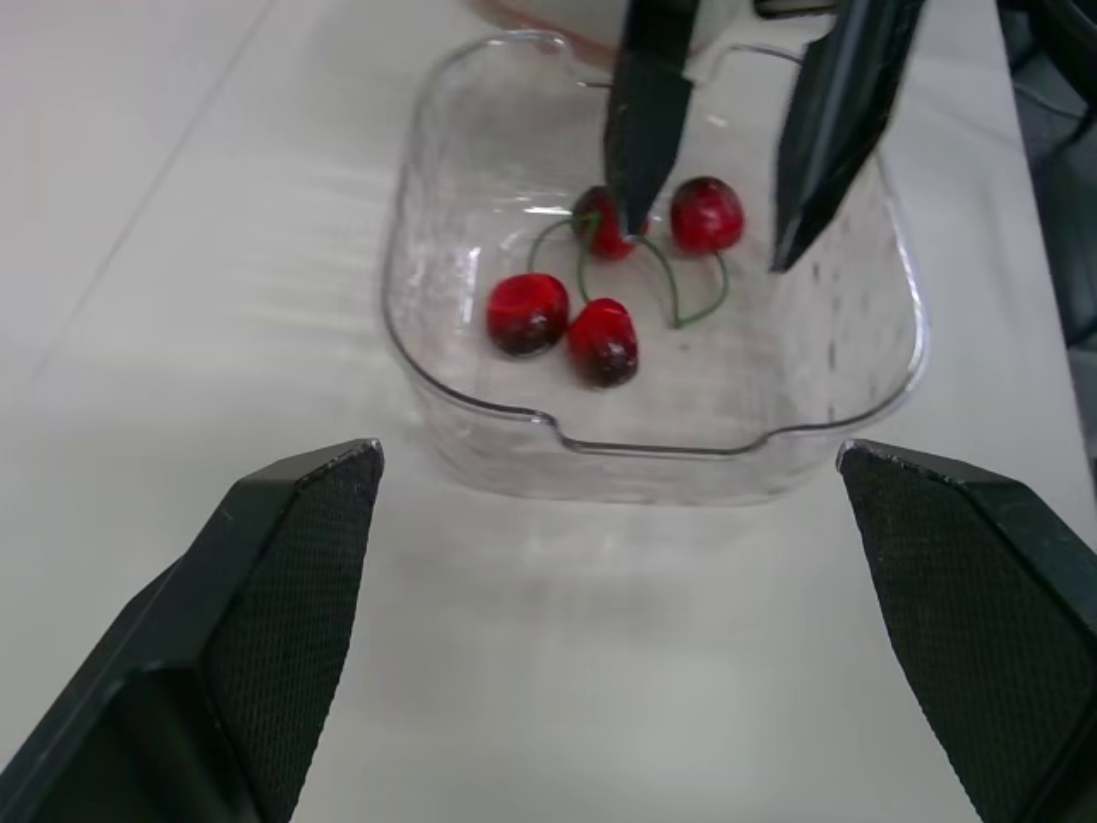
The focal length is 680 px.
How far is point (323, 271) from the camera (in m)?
0.275
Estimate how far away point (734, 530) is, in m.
0.234
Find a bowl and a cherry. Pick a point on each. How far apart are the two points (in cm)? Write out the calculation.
Bowl: at (744, 398), depth ≈ 25.9 cm
Cherry: at (527, 304), depth ≈ 24.3 cm
Offset in the image plane ≈ 8.9 cm
Depth offset = 25.9 − 24.3 = 1.6 cm
Straight-line distance = √(offset in the image plane² + depth offset²) = √(8.9² + 1.6²) = 9.0 cm
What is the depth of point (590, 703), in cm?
20.4
